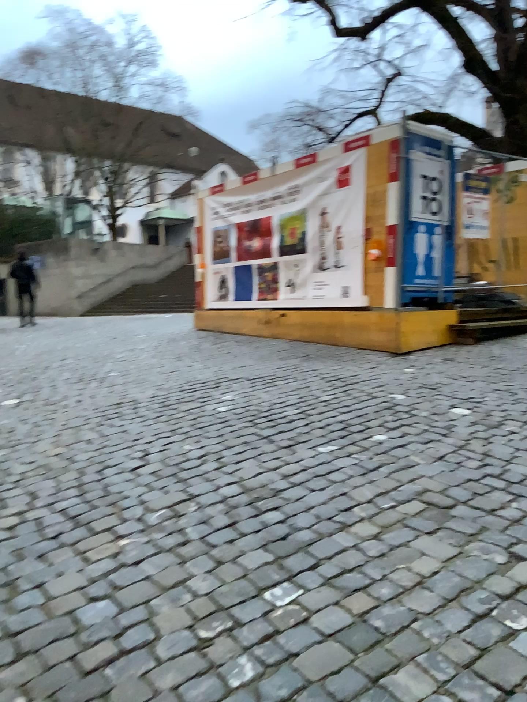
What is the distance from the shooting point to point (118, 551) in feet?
8.38

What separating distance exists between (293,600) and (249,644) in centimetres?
28

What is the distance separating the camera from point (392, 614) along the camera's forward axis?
80.5 inches

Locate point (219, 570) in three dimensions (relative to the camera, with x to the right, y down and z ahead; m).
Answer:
(-0.17, 0.92, 2.37)

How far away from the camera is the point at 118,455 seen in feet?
12.3

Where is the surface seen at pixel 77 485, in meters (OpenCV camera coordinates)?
(-1.05, 0.81, 3.30)

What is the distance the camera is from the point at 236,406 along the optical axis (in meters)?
4.84

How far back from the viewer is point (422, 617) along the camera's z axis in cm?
202

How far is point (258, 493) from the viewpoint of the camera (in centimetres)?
309

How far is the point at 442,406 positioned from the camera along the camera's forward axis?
4.61 meters

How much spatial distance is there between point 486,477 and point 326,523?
3.42ft

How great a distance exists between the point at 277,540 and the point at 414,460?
1239 millimetres

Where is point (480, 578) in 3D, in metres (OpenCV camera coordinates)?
(0.84, 0.91, 2.25)

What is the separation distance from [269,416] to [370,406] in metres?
0.85

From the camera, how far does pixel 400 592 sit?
2.18 metres

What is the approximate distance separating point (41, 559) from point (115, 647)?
75 centimetres

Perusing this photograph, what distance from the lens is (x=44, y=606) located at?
7.15 ft
